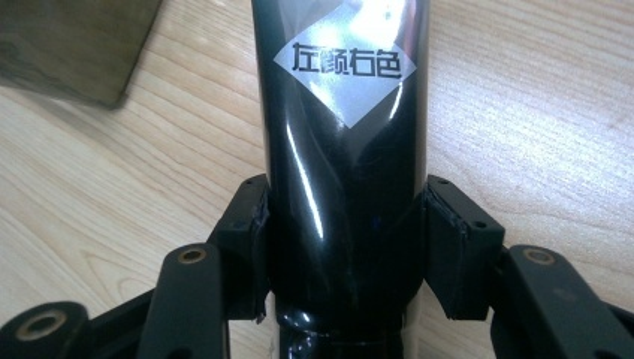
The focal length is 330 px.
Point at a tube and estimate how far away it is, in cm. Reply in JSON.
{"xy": [341, 48], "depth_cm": 7.2}
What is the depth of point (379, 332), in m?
0.074
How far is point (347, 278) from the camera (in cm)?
7.4
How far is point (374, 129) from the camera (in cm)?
7.3
